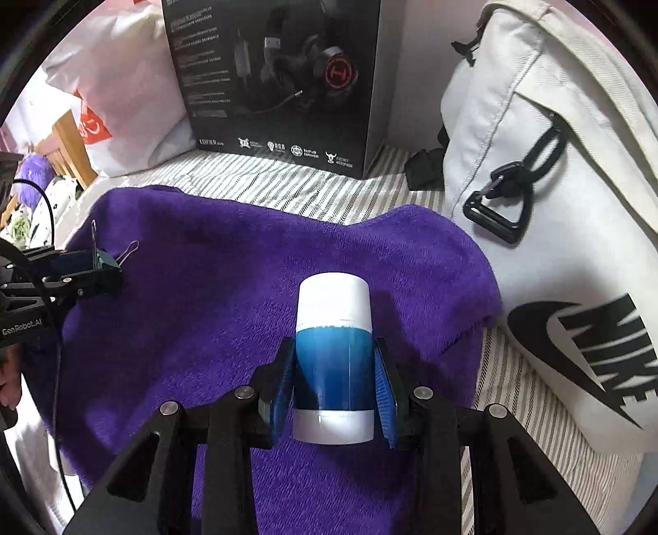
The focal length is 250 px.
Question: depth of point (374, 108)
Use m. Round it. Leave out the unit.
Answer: 0.16

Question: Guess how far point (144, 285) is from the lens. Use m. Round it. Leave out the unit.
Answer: 0.15

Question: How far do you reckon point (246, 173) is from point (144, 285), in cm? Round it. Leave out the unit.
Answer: 14

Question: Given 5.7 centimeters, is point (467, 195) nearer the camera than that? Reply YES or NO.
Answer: NO

